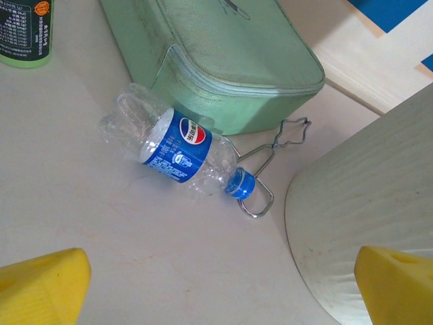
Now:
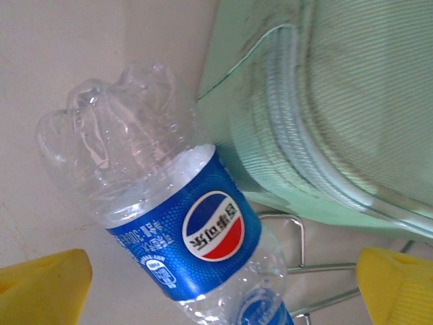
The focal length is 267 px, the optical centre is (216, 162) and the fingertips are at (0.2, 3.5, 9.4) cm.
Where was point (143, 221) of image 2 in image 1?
[166, 138]
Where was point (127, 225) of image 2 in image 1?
[160, 144]
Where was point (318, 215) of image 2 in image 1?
[230, 124]
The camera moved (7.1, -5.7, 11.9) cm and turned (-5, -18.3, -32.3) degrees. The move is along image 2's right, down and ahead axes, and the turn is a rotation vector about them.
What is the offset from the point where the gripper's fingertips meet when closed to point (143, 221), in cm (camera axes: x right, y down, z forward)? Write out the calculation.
Match in image 1: (166, 138)
Lens distortion: small
With the camera's turn undone = (166, 138) rotated by (5, 18.3, 32.3) degrees = (275, 116)
Disparity in x = 275 − 143 = 132 px
Pixels from centre = 275 − 216 = 59 px
Depth = (focal length × move right − pixels from centre × move ahead) / disparity = (267 × 7.1 − 59 × 11.9) / 132 = (1895.7 − 702.1) / 132 = 1193.6 / 132 = 9.0 cm
Right of the camera = (x − centre x) × depth / focal length = (143 − 216) × 9.0 / 267 = -2.5 cm
Down from the camera = (y − centre y) × depth / focal length = (221 − 162) × 9.0 / 267 = 2.0 cm
From the fingertips = (right, down, depth) − fingertips = (-2.5, 2.0, 9.0) − (0.2, 3.5, 9.4) = (-2.7, -1.5, -0.4) cm
Would closing now pinch that exact spot? maybe
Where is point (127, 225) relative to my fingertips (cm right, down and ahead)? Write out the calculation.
Match in image 1: (160, 144)
Lens distortion: small
With the camera's turn undone = (160, 144) rotated by (5, 18.3, 32.3) degrees = (267, 118)
Disparity in x = 267 − 127 = 140 px
Pixels from centre = 267 − 216 = 51 px
Depth = (focal length × move right − pixels from centre × move ahead) / disparity = (267 × 7.1 − 51 × 11.9) / 140 = (1895.7 − 606.9) / 140 = 1288.8 / 140 = 9.2 cm
Right of the camera = (x − centre x) × depth / focal length = (127 − 216) × 9.2 / 267 = -3.1 cm
Down from the camera = (y − centre y) × depth / focal length = (225 − 162) × 9.2 / 267 = 2.2 cm
From the fingertips = (right, down, depth) − fingertips = (-3.1, 2.2, 9.2) − (0.2, 3.5, 9.4) = (-3.3, -1.3, -0.2) cm
Would closing now pinch that exact spot? maybe
